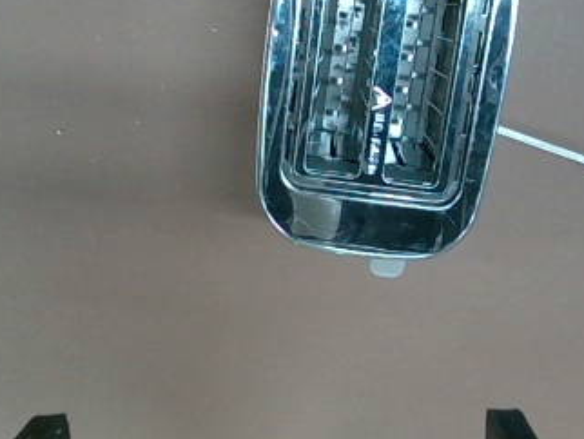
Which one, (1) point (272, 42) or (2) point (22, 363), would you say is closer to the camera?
(1) point (272, 42)

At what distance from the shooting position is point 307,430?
72.5cm

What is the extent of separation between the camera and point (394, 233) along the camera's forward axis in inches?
18.50

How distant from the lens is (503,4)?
422 mm

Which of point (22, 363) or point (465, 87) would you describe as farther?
point (22, 363)

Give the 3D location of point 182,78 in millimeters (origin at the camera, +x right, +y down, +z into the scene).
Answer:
(-98, -126, 627)

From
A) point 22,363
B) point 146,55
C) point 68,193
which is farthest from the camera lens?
point 22,363

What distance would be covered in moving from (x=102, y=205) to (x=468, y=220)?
35.9 cm

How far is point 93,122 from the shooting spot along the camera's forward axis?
0.645m

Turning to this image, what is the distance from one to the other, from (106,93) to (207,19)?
115mm

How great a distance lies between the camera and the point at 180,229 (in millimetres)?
670

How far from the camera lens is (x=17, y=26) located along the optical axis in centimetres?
62.2

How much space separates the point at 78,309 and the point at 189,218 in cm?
14.6

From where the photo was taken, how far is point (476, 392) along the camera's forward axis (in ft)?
2.294

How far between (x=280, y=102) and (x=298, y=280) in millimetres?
264

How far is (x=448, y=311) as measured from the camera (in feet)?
2.217

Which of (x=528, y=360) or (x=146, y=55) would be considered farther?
(x=528, y=360)

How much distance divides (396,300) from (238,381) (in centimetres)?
17.8

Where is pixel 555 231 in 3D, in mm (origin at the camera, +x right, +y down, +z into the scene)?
(246, 11, 645)

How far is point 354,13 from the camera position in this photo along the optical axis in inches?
21.12

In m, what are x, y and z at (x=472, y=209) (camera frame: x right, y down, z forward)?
(0.120, -0.007, 0.463)

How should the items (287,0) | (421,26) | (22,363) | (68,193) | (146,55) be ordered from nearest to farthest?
(287,0)
(421,26)
(146,55)
(68,193)
(22,363)

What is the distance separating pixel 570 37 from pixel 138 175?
1.337 feet
